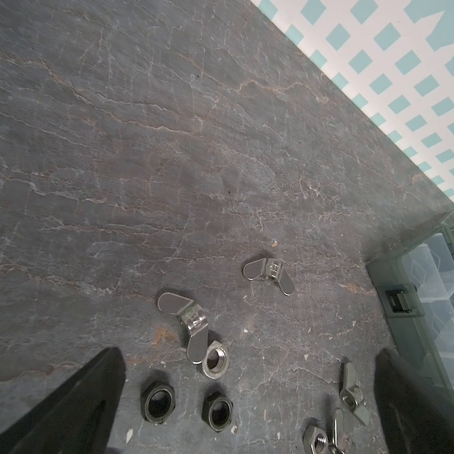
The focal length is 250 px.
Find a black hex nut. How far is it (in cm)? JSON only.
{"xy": [159, 396], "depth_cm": 17.7}
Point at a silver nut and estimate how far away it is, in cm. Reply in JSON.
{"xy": [214, 364], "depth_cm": 20.8}
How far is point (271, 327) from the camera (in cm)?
24.9
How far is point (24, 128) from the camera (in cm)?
18.6
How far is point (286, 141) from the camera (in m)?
0.34
